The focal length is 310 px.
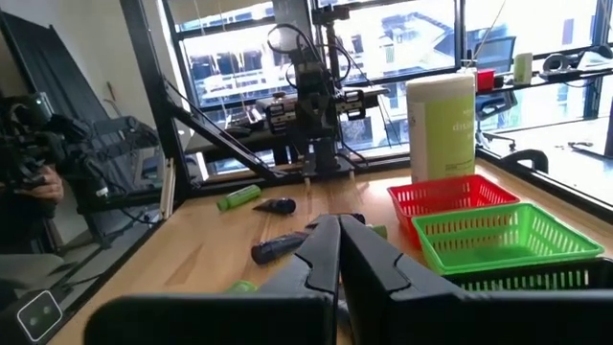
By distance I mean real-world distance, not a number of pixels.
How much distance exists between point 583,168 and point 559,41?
1.459m

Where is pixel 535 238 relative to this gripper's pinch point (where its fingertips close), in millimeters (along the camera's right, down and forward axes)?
(255, 59, 259)

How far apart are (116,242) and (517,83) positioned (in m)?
3.210

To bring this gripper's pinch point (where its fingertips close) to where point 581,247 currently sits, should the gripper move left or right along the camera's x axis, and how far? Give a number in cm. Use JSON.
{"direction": "right", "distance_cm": 25.7}

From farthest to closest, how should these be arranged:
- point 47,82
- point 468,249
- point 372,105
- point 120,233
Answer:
point 120,233 > point 47,82 > point 372,105 > point 468,249

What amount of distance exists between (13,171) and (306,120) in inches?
21.24

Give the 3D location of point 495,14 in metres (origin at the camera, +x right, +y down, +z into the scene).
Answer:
(1.840, -1.595, 3.111)

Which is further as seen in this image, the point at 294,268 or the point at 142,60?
the point at 142,60

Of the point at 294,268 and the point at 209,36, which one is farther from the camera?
the point at 209,36

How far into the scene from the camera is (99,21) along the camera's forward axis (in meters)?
2.691

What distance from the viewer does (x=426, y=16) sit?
333.8cm

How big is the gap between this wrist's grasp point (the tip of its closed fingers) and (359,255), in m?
0.034

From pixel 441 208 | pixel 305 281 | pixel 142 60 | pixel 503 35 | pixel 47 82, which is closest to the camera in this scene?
pixel 305 281

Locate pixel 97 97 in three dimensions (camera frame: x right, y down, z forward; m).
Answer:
(-1.955, -0.688, 2.797)

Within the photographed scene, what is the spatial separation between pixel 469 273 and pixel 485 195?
229 millimetres

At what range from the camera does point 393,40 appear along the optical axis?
3439mm

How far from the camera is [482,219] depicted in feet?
1.279

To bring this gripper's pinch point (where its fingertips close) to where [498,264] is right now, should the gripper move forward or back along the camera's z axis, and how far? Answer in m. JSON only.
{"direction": "forward", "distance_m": 0.175}

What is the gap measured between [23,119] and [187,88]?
3.055 m

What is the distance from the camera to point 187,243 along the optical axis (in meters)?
0.540

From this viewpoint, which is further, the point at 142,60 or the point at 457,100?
the point at 142,60

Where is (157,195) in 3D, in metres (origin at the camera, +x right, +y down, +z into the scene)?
(-0.385, 0.054, 0.769)

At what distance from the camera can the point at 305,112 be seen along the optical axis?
0.551 meters

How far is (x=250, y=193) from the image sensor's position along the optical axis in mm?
684

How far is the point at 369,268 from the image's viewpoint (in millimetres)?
68

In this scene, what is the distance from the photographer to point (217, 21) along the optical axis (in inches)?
127.24

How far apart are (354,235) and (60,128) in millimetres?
785
